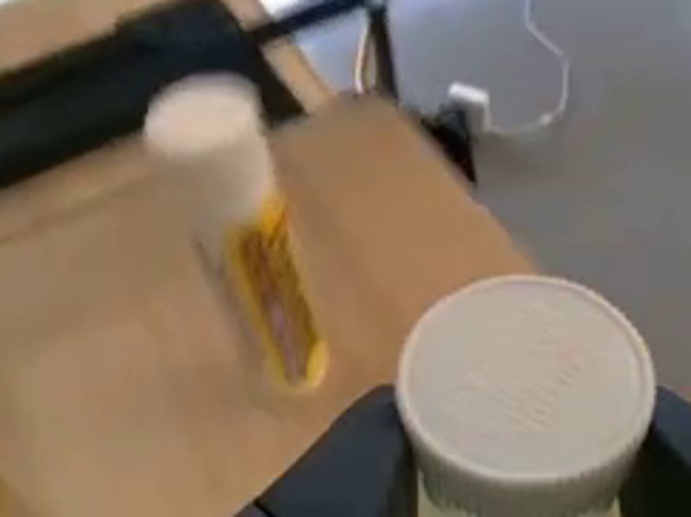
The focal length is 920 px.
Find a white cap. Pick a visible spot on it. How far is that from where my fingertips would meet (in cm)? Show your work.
Where the fingertips would meet: at (527, 420), depth ≈ 10.9 cm
White cap: at (524, 373), depth ≈ 9.1 cm
Ahead = object depth - fingertip depth = 9.1 - 10.9 = -1.8 cm
Right of the fingertips ≈ -0.2 cm
Down from the fingertips ≈ -0.8 cm
Distance = √(ahead² + right² + down²) = √((-1.8)² + (-0.2)² + (-0.8)²) = 2.0 cm
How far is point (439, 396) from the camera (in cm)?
9.0
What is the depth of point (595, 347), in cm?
9.2
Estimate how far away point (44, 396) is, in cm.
21.1
